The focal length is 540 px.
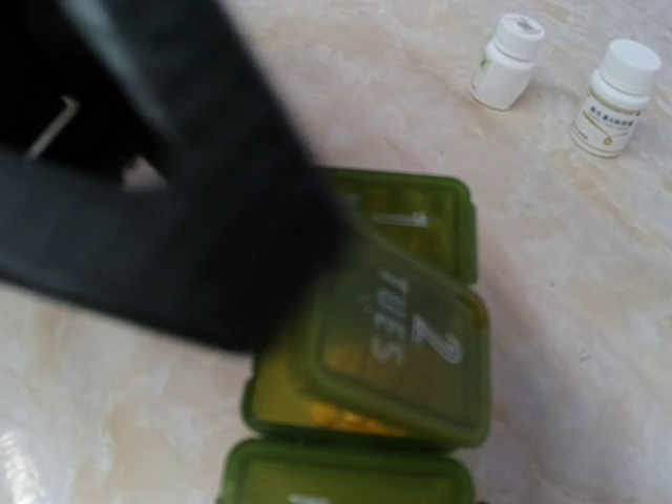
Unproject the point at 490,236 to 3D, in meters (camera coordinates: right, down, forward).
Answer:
(0.073, -0.007, 0.240)

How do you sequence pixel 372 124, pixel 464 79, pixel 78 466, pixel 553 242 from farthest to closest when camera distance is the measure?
pixel 464 79 > pixel 372 124 > pixel 553 242 > pixel 78 466

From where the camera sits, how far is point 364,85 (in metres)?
0.31

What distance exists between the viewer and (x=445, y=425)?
0.258ft

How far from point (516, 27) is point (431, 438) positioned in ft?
0.82

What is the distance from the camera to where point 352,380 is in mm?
70

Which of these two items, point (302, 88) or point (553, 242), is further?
point (302, 88)

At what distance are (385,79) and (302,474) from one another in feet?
0.89

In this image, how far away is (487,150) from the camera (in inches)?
10.87

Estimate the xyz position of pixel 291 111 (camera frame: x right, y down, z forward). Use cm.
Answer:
(-2.2, -7.7, 28.8)

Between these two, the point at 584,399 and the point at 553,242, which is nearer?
the point at 584,399

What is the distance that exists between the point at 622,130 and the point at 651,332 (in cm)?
11.3

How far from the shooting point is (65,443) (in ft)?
0.57

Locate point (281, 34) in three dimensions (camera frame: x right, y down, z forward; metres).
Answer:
(-0.033, -0.144, 0.339)

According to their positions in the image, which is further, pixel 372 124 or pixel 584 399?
pixel 372 124

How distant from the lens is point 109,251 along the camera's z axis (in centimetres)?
4.2

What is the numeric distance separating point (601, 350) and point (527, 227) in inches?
2.67

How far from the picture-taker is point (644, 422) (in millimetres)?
186

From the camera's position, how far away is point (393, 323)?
7.8 cm

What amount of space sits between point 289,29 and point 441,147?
0.472ft

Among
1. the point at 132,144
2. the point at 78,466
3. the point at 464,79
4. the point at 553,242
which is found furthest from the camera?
the point at 464,79

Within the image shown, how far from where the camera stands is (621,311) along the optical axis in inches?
8.55

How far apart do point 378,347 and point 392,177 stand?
4.8 cm
